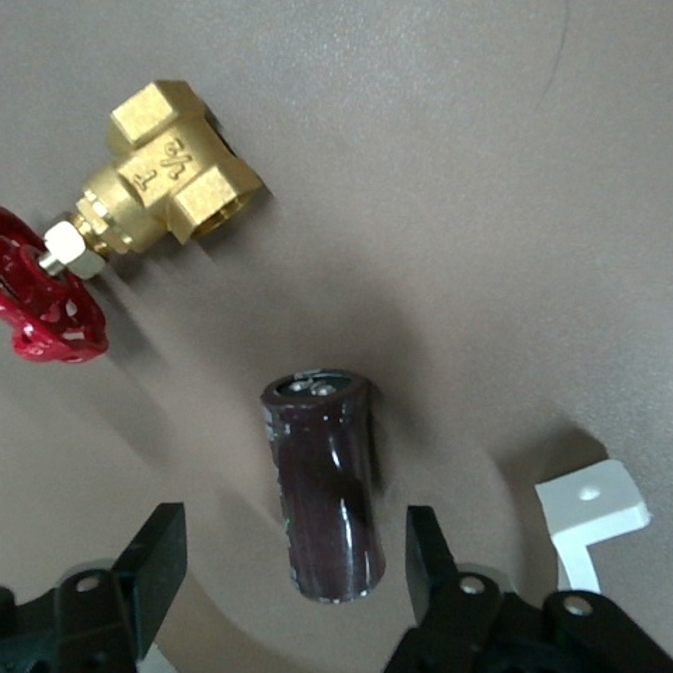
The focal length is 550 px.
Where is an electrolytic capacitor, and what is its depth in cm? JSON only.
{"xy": [324, 484], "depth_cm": 14.3}
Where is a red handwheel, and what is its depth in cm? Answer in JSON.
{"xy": [10, 278], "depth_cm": 13.5}
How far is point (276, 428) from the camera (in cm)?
14.3
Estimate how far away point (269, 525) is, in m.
0.184
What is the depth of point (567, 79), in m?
0.137
